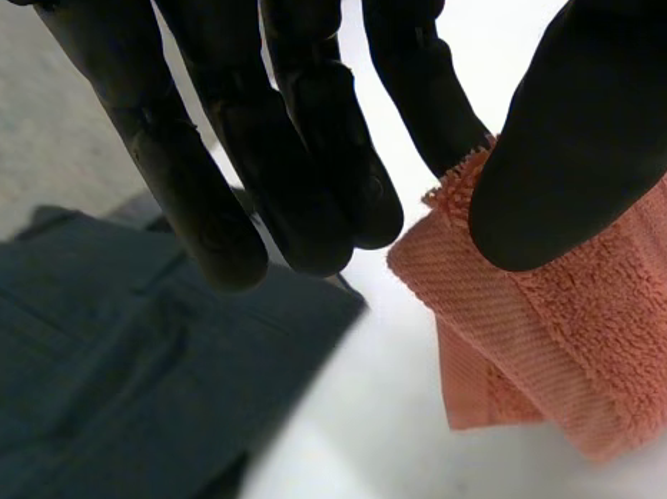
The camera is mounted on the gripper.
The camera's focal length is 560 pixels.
Along the camera's viewing axis, pixel (171,402) is 0.301 meters out.
Of pixel (550,446) and pixel (70,418), the one nearer the lens is pixel (550,446).
Pixel (298,52) lies at roughly 0.132 meters from the camera.
From where the picture was taken, pixel (57,232) is about 0.409 meters away.
